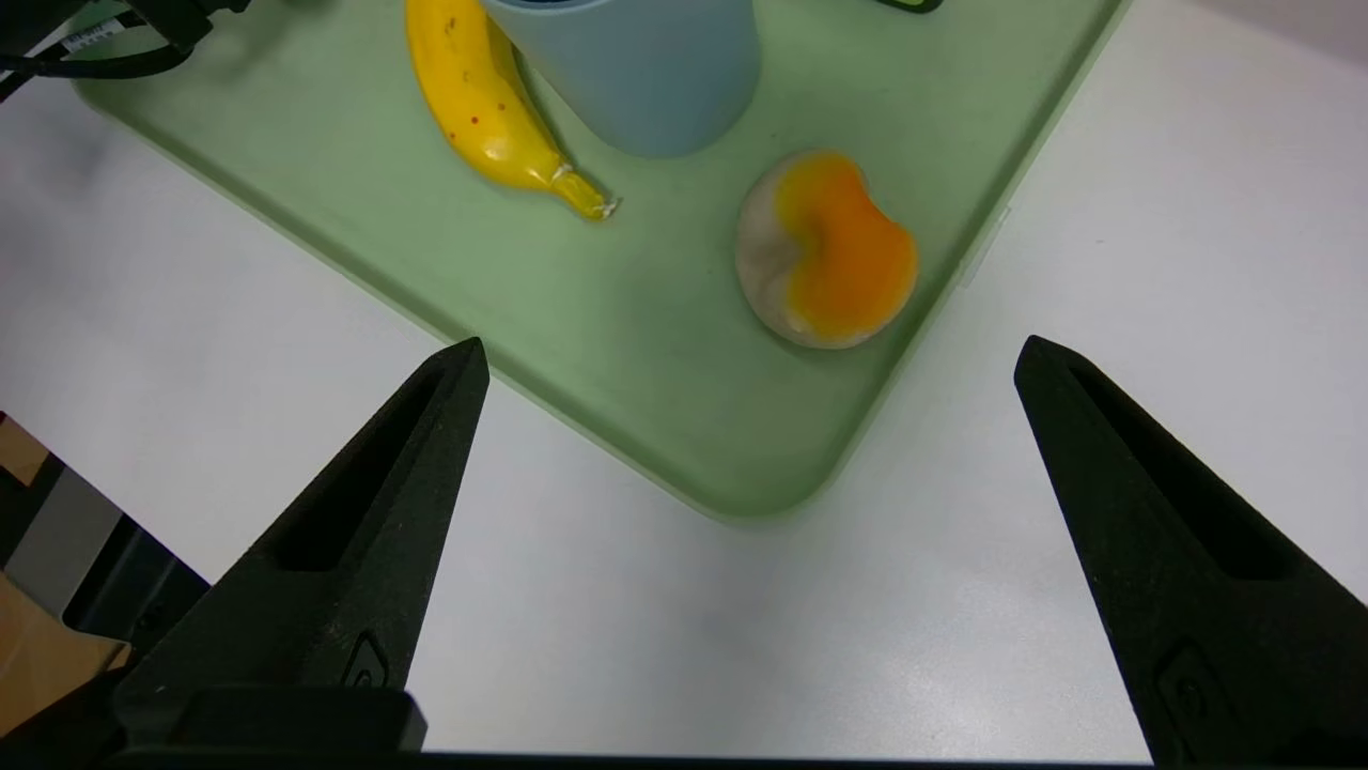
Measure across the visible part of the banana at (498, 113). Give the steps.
Physical size: about 3.2 cm
Opposite edges: (451, 145), (527, 95)
Size in the image = sqrt((527 - 451)^2 + (145 - 95)^2) = 91 px
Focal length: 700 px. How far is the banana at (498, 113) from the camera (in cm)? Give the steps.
Distance = focal length * physical size / size in the image = 700 * 3.2 / 91 = 24.6 cm
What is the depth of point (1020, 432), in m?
0.227
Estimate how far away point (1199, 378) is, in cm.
21.7
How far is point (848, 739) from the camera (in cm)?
23.1
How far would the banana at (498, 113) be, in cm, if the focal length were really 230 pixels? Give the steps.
Distance = focal length * physical size / size in the image = 230 * 3.2 / 91 = 8.1 cm
